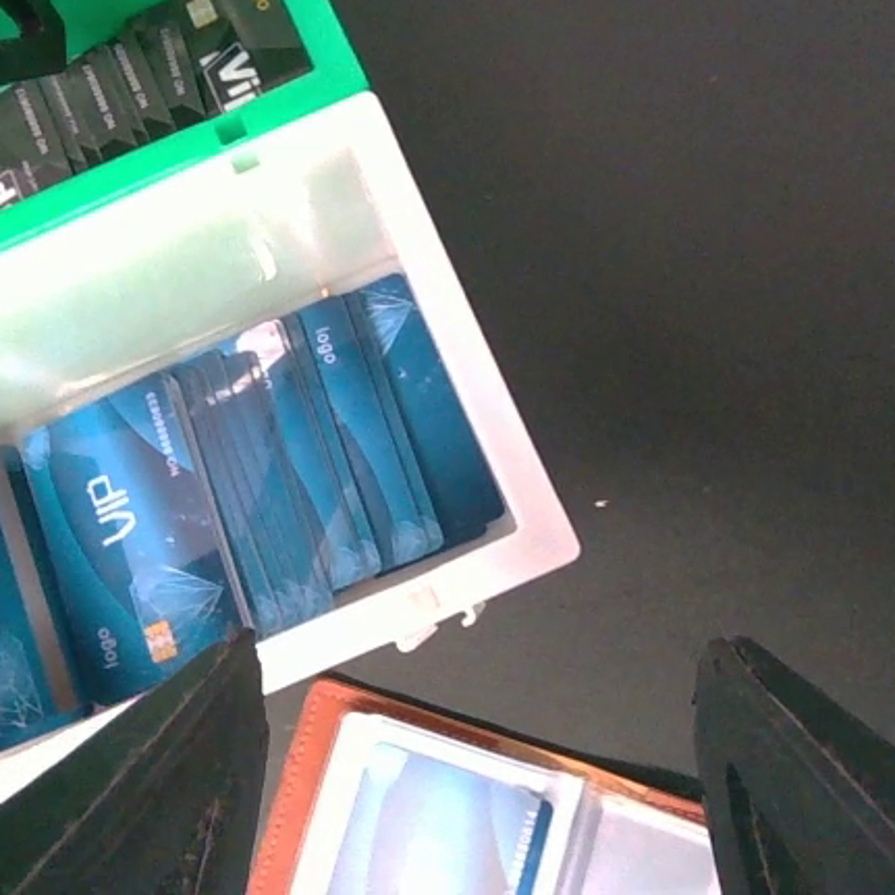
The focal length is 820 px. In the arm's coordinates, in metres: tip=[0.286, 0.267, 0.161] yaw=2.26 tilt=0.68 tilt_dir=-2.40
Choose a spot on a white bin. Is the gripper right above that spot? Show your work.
White bin: pixel (497, 472)
Where the gripper would land: (501, 622)
Error right in the picture ≈ 0.001 m
Error up in the picture ≈ 0.034 m
Picture right, in the arm's axes = (cos(yaw), sin(yaw)) = (cos(2.26), sin(2.26)) = (-0.636, 0.772)
Picture up, in the arm's axes = (-sin(yaw), cos(yaw)) = (-0.772, -0.636)
Move = error right * picture right + error up * picture up = 0.001 * (-0.636, 0.772) + 0.034 * (-0.772, -0.636) = (-0.027, -0.021) m
New position = tip + move = (0.286, 0.267) + (-0.027, -0.021) = (0.259, 0.246) m
Length of the move = sqrt((-0.027)^2 + (-0.021)^2) = 0.034 m
Lined up (within 0.02 m)? 0.034 >= 0.02, so no
